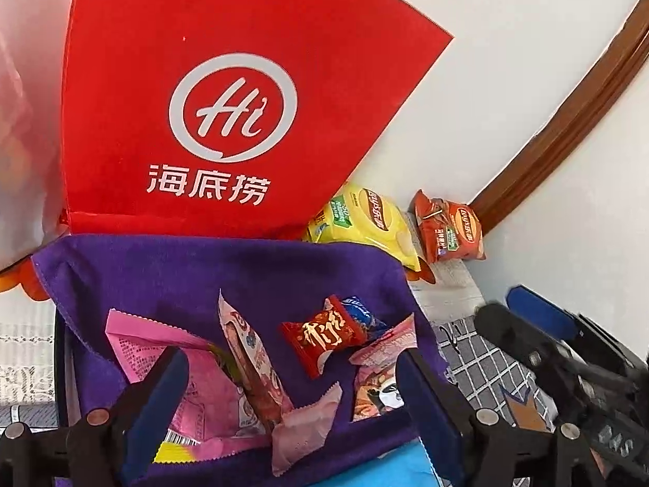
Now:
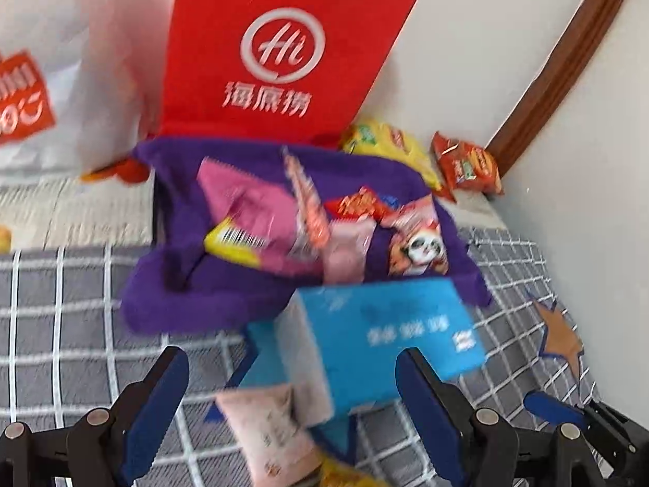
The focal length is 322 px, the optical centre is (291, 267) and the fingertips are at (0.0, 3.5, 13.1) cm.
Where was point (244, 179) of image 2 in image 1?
[167, 337]
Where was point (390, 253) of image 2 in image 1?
[356, 395]
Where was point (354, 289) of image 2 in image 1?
out of view
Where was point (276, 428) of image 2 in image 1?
out of view
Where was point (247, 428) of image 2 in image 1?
out of view
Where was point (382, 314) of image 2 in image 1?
out of view
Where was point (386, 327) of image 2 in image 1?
out of view
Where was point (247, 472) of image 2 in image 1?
out of view
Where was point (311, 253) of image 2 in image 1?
[259, 432]
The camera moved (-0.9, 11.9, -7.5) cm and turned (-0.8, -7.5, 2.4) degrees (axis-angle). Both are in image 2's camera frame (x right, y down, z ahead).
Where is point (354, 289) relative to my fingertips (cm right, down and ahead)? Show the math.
Same point in image 1: out of view, so can't triangulate
Depth ≈ 22.4 cm
Right of the camera = (x - centre x) × depth / focal length = (354 - 291) × 22.4 / 322 = 4.4 cm
Down from the camera = (y - centre y) × depth / focal length = (289 - 267) × 22.4 / 322 = 1.5 cm
Offset = (right, down, depth) - fingertips = (4.4, 1.5, 22.4) - (0.0, 3.5, 13.1) = (4.4, -2.0, 9.3) cm
Between the fingers? no
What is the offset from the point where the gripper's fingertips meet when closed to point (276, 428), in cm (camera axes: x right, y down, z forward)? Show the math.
Same point in image 1: out of view, so can't triangulate
Depth ≈ 18.6 cm
Right of the camera ≈ -1.0 cm
Down from the camera ≈ 10.2 cm
Offset = (right, down, depth) - fingertips = (-1.0, 10.2, 18.6) - (0.0, 3.5, 13.1) = (-1.0, 6.7, 5.5) cm
Between the fingers? no
